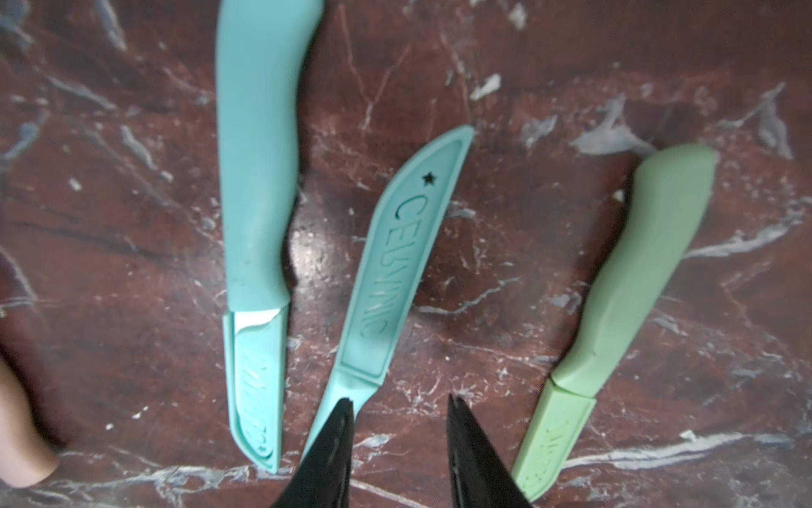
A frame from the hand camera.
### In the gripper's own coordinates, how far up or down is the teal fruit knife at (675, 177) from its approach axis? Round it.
3 inches up.

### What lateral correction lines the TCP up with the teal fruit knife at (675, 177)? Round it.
3 inches right.

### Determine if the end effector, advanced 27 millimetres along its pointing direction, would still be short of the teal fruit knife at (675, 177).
No.

